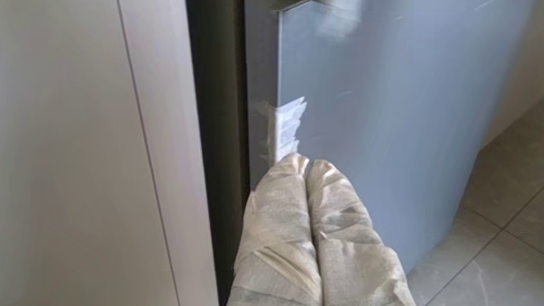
What is the depth value of point (x=435, y=131) in centimetres?

88.5 cm

What is the depth value of point (x=388, y=124) in centimetres?

74.3 cm

What is the depth value of point (x=303, y=17) in centimetres?

50.1 cm

